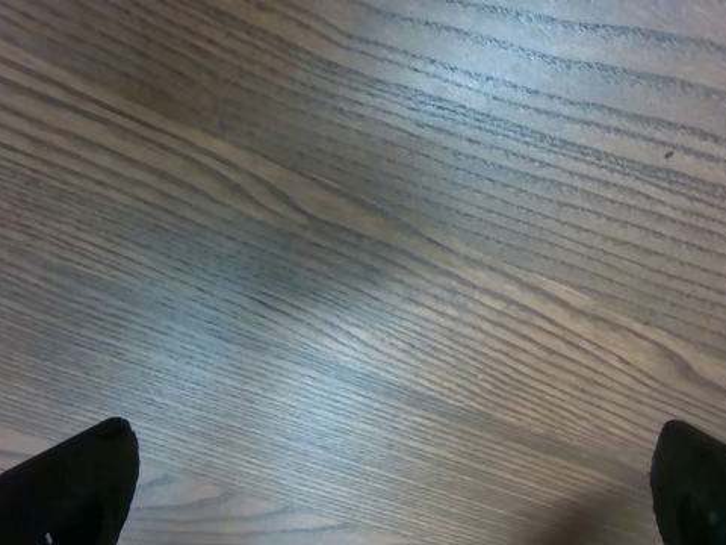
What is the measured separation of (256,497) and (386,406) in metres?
0.084

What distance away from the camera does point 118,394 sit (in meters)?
0.220

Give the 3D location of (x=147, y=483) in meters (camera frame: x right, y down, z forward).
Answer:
(-0.104, 0.102, 0.242)

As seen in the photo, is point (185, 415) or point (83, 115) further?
point (185, 415)

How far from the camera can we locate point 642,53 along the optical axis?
0.171 metres

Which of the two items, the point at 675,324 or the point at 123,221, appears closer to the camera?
the point at 123,221

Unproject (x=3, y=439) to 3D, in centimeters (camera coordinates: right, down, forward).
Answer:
(-16.2, 7.6, 22.8)

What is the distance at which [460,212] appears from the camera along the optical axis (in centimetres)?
19.2

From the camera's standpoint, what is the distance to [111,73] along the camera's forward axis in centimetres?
16.9

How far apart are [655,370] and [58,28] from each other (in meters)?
0.277

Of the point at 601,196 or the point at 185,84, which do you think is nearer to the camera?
the point at 185,84

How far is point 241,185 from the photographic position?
0.609ft

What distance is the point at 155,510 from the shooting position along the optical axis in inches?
9.81

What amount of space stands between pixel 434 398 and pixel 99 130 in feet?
0.572

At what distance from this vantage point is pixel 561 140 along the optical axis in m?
0.182

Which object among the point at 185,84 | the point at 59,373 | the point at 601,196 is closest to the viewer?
the point at 185,84

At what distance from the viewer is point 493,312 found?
0.211 metres

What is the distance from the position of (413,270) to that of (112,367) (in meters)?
0.135

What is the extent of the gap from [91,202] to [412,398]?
15.5 cm

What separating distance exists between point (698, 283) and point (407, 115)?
5.86 inches

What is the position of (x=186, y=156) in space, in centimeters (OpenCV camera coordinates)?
(-6.3, -4.2, 18.1)

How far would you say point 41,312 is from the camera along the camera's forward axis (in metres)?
0.203

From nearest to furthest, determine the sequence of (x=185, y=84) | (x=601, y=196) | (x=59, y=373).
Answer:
(x=185, y=84) < (x=601, y=196) < (x=59, y=373)
